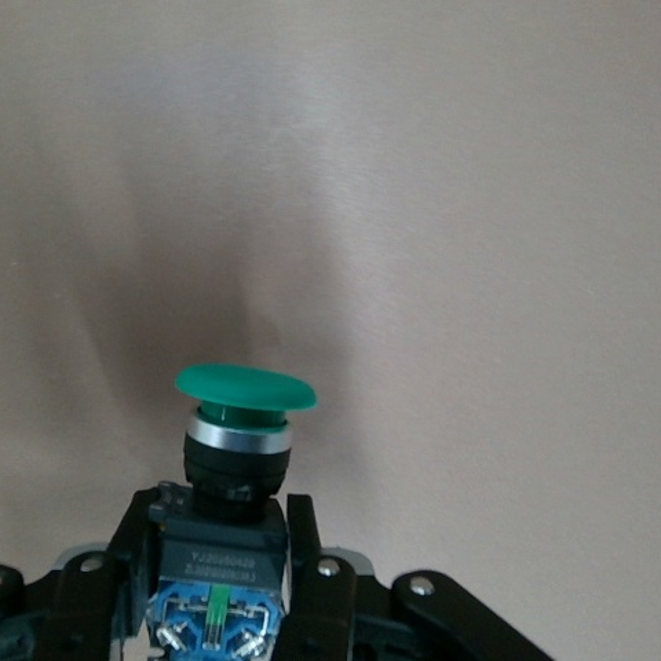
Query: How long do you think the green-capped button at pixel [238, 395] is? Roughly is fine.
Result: Around 4 centimeters.
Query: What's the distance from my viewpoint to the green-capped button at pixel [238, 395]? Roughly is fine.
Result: Around 14 centimeters.
